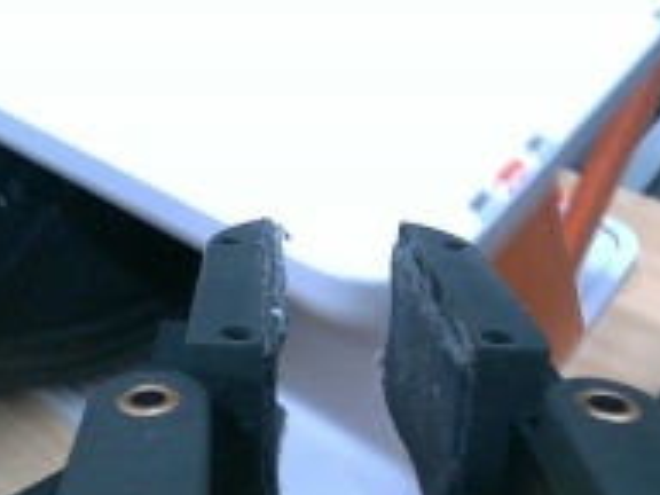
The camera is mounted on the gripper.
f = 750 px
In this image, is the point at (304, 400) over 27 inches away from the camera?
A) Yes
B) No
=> B
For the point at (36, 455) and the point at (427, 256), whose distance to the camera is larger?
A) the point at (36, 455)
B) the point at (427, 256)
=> A
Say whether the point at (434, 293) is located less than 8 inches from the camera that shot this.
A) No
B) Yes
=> B
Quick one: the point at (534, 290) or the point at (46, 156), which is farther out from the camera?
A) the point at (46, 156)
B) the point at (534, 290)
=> B
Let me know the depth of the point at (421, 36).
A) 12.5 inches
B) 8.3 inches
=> B
